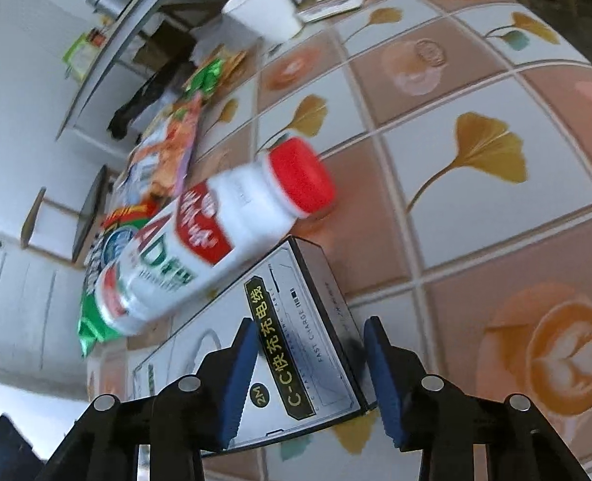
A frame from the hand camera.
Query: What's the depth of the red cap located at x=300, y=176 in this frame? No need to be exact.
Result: 14 centimeters.
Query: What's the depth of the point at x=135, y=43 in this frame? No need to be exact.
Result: 130 centimeters.
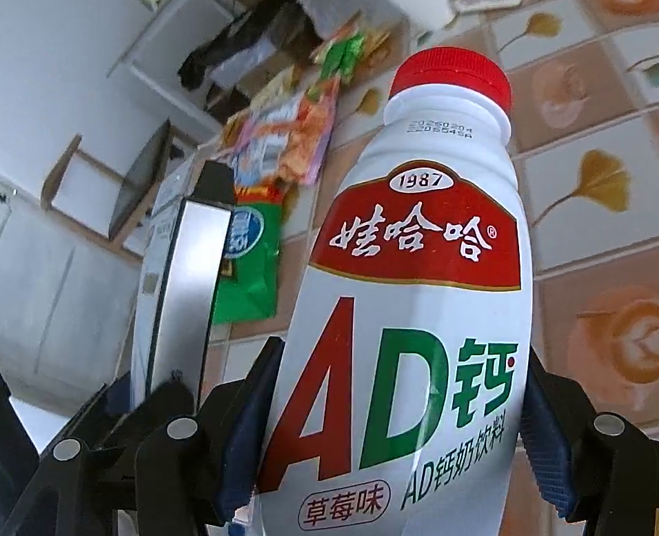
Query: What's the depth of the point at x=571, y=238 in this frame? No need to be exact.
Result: 21 centimeters.
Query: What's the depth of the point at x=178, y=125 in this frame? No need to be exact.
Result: 146 centimeters.
